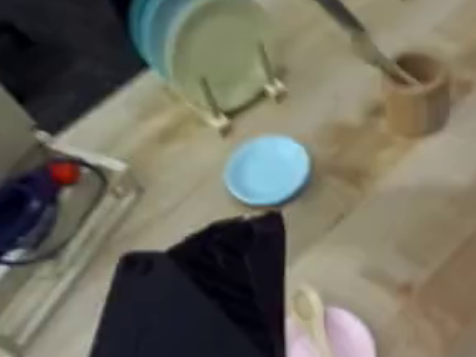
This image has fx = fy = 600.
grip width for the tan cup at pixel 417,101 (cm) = 5.7
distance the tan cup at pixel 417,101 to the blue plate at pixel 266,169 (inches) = 5.9
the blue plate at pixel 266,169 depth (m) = 0.562
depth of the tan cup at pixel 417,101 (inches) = 20.6
